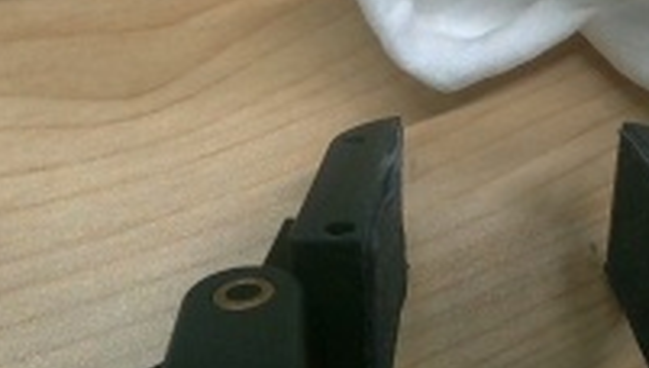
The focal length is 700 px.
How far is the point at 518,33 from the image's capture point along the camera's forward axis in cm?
12.2

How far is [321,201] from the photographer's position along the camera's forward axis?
0.08 meters

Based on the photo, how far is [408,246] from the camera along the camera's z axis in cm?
12.1

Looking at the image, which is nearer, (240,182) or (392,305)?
(392,305)

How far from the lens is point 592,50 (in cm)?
13.6

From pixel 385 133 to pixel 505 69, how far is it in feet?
0.13

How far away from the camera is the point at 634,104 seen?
4.84 inches

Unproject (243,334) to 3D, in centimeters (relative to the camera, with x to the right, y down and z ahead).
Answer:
(-0.7, 1.4, 6.6)

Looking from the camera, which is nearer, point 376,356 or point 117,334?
point 376,356

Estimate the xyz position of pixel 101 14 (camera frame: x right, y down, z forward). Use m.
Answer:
(-0.044, -0.034, 0.149)

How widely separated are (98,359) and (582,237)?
8.1 centimetres

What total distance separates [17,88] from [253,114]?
0.147 feet

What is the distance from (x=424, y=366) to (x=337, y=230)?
0.04 metres

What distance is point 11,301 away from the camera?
0.12 meters

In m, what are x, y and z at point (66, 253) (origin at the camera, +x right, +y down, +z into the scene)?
(-0.042, 0.011, 0.125)

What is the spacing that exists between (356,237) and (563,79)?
0.08m

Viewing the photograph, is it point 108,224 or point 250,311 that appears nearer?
point 250,311

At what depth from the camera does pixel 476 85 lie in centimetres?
13.5

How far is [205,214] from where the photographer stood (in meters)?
0.13

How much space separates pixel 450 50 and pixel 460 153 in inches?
0.75

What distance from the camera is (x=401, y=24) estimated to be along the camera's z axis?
0.404 feet
